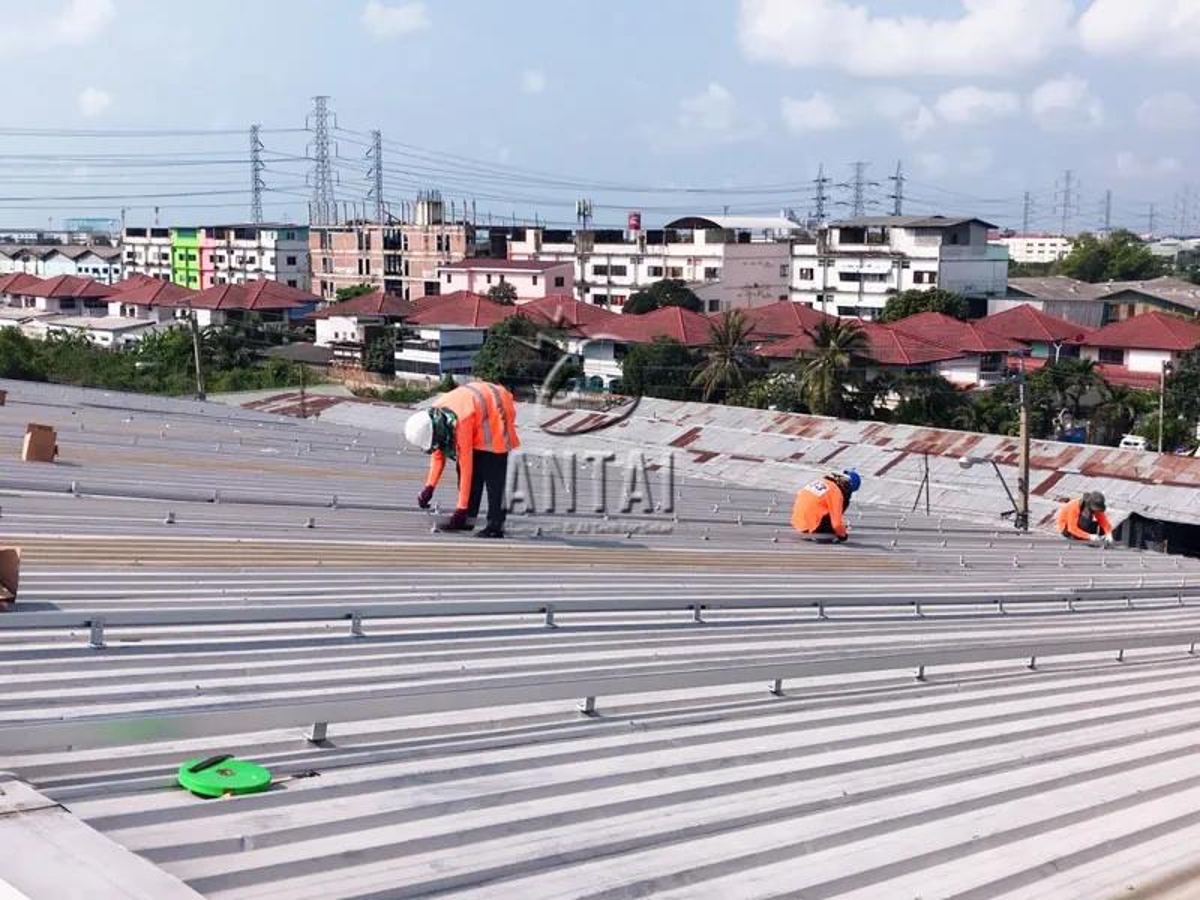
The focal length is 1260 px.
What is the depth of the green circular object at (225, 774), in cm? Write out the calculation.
Opposite edges: (177, 782), (269, 770)
Physical size ~ 24.3 cm
Apparent size = sqrt((269 - 177)**2 + (782 - 770)**2) = 93 px
Depth = focal length * physical size / apparent size = 1260 * 24.3 / 93 = 329.2 cm
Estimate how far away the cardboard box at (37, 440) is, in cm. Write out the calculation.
Opposite edges: (39, 423), (39, 462)
Physical size ~ 29.2 cm
Apparent size = 462 - 423 = 39 px
Depth = focal length * physical size / apparent size = 1260 * 29.2 / 39 = 943.4 cm
